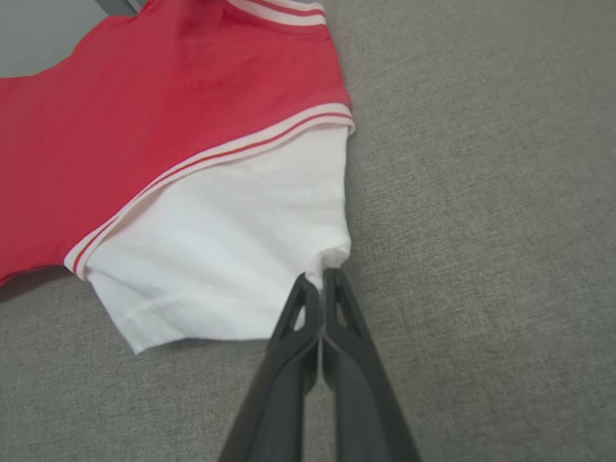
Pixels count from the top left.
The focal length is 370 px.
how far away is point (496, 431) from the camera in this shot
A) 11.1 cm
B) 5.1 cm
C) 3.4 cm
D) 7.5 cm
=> A)
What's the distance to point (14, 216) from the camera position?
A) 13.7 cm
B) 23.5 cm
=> B)
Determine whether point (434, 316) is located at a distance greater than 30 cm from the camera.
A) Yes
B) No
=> B)
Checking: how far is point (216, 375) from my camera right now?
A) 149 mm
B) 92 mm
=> A)
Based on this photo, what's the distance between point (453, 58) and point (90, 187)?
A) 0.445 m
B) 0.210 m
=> B)
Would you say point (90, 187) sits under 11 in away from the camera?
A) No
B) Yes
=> B)
